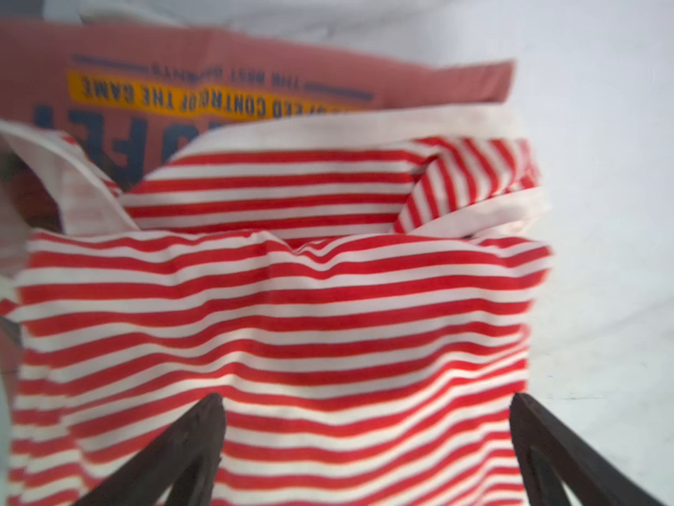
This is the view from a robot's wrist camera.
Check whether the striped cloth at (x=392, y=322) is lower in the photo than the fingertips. no
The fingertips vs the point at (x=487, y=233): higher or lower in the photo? lower
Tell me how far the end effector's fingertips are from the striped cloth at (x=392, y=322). 3.4cm
